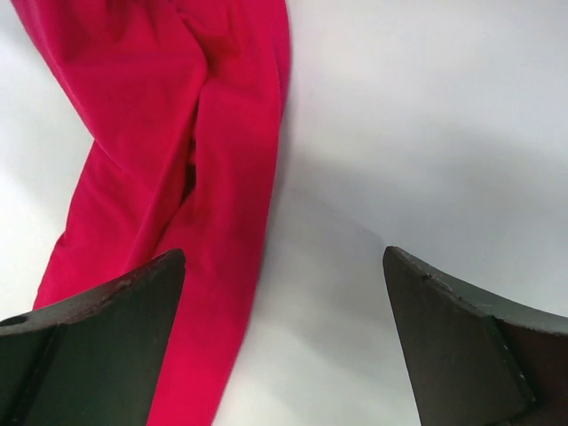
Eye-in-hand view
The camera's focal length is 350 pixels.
1. Estimate how far the red cloth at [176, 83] sits to the left or right of the gripper tips. Measure in cm.
5.6 left
2. Looking at this photo, what's the depth of the red cloth in cm? Just the number.
18.0
